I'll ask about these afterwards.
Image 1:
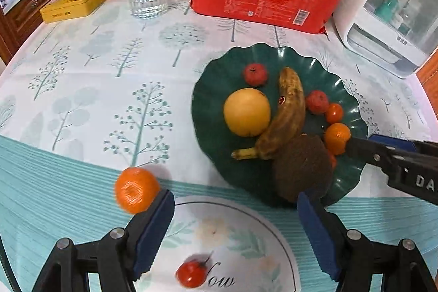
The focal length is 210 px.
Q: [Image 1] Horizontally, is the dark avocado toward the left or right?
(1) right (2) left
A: 1
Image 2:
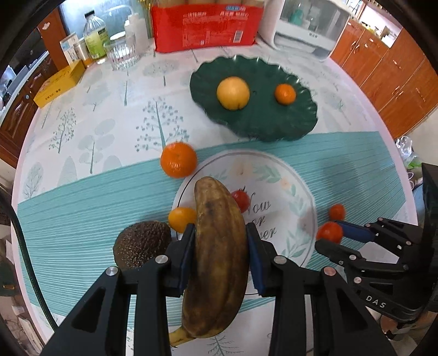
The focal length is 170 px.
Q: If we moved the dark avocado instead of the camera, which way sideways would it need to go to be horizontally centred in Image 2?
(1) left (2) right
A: 2
